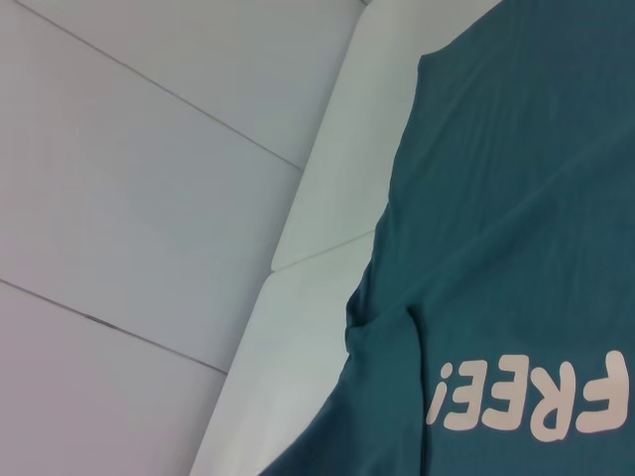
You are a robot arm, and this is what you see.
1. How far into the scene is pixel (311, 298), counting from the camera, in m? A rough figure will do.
0.81
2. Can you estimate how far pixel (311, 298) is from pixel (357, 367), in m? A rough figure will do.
0.22
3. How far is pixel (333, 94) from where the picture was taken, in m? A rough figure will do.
1.16
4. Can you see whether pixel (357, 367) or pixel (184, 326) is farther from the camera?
pixel (184, 326)
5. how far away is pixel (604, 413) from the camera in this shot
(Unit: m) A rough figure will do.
0.35
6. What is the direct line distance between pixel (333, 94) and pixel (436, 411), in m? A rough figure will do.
0.80
